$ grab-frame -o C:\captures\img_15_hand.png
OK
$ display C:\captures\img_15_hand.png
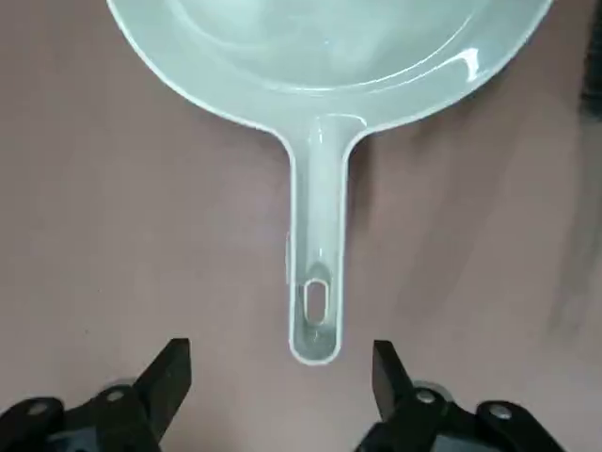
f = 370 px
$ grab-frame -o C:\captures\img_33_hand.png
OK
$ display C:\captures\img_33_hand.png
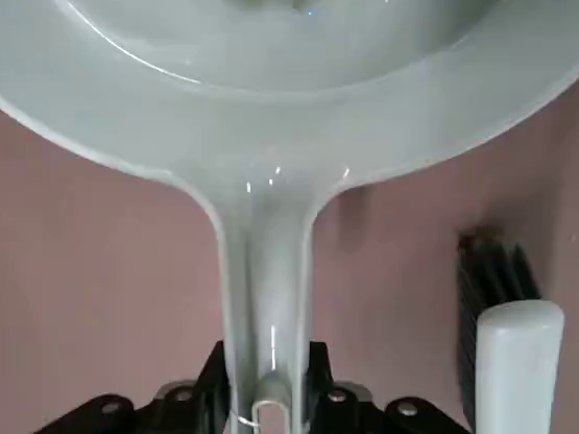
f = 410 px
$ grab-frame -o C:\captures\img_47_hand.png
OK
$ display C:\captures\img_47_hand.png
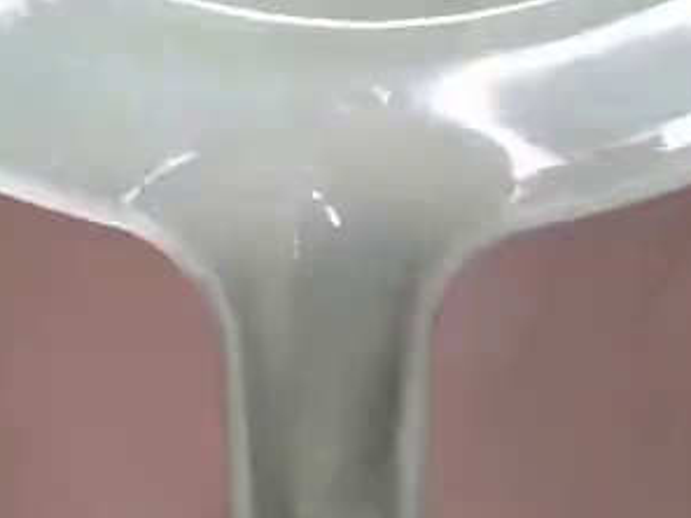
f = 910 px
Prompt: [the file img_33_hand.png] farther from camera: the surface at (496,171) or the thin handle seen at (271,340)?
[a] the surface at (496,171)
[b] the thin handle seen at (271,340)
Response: a

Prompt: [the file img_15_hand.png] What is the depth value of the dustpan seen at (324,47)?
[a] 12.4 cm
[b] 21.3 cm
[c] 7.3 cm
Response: b

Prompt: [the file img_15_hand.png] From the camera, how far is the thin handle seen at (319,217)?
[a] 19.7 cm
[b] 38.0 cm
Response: a

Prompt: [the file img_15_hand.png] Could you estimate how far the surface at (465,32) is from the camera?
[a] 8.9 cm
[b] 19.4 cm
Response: b

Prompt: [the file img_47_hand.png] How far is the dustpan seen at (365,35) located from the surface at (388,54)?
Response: 0.6 cm

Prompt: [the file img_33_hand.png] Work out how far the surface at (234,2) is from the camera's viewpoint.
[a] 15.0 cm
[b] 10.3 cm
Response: a

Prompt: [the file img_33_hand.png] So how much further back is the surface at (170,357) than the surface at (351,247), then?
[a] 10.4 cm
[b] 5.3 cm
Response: b

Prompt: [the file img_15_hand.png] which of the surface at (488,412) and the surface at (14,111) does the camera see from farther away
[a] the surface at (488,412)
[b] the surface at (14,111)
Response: b

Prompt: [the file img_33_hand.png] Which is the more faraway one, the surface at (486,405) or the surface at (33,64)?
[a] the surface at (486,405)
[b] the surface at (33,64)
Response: a

